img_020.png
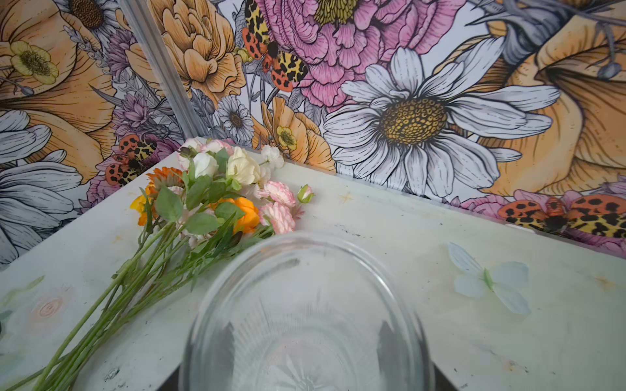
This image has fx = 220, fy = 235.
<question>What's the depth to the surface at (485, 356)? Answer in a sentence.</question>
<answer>It's about 259 mm away.</answer>
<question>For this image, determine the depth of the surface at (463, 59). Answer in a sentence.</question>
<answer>It's 293 mm away.</answer>
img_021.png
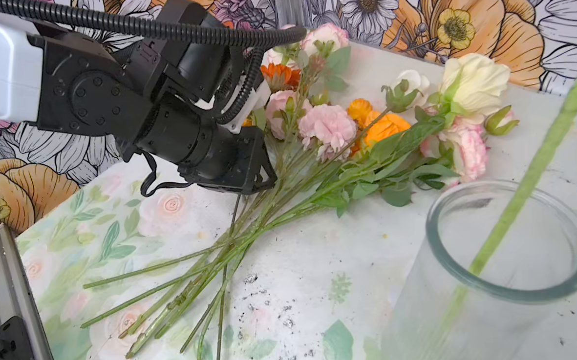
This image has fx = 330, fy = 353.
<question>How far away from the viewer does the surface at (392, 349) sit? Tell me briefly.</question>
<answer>Depth: 286 mm.</answer>
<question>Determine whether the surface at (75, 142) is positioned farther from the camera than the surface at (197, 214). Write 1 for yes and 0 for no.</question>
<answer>1</answer>
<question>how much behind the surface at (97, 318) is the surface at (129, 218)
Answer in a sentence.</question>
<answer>I'd say 125 mm.</answer>
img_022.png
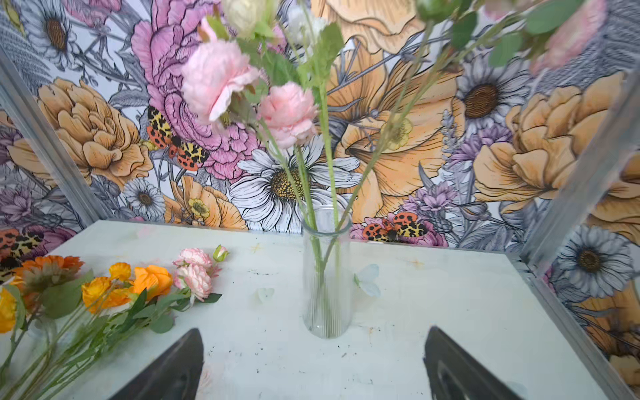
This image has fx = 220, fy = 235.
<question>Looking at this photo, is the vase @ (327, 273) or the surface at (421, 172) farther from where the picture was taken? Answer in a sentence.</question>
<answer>My answer is the surface at (421, 172).</answer>
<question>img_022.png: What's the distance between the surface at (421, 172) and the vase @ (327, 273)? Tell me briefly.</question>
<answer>About 308 mm, straight-line.</answer>
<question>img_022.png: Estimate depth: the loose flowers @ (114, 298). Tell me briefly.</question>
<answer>Maybe 440 mm.</answer>
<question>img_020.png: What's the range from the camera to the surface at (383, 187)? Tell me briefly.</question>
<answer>Looks like 477 mm.</answer>
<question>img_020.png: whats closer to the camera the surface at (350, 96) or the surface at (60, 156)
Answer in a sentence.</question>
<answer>The surface at (350, 96) is nearer.</answer>
